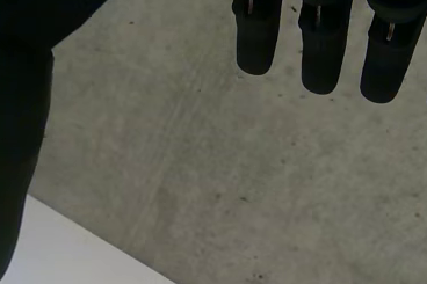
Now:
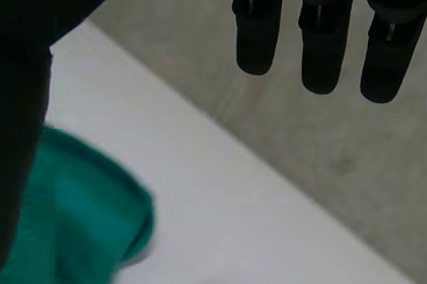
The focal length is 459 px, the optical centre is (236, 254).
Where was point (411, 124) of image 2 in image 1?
[313, 235]
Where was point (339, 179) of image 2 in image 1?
out of view
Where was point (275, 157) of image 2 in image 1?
[191, 280]
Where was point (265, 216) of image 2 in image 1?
out of view
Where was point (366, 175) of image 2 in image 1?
out of view
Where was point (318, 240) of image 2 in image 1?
out of view
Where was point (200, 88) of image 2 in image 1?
[108, 223]
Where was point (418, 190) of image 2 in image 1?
out of view
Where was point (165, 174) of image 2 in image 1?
out of view
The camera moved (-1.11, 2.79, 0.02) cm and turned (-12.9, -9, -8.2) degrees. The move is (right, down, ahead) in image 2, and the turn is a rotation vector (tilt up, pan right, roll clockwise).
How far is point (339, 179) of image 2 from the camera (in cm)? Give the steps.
Same point in image 1: out of view, so can't triangulate
Depth by eye ~ 67.2 cm
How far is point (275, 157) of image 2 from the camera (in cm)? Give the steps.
Same point in image 1: (191, 280)
Lens distortion: small
Without the rotation = (191, 280) rotated by (12.9, 9, 8.2) degrees = (267, 175)
Parallax in y = 175 - 157 = 18 px
Pixels from centre = 175 - 254 = -79 px
Depth = (focal length * move down - pixels from centre * move ahead) / parallax = (459 * 2.79 - (-79) * 0.02) / 18 = (1280.61 - (-1.58)) / 18 = 1282.19 / 18 = 71.2 cm
